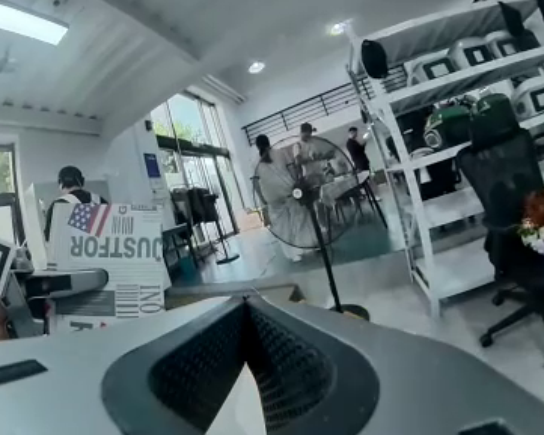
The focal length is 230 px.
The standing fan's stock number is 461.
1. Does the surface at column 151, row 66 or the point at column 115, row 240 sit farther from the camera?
surface at column 151, row 66
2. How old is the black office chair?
I can't tell its age from the photo.
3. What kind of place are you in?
An indoor workshop or office space
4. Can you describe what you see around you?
I'm in a bright room with a standing fan in the middle, tall windows or glass doors behind it, and several people in the background. On the right there are white shelves holding equipment and a black office chair, and on the left there is a pale printed item with an American flag design. Part of a grey and black gripper fills the bottom of my view.
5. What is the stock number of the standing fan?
461
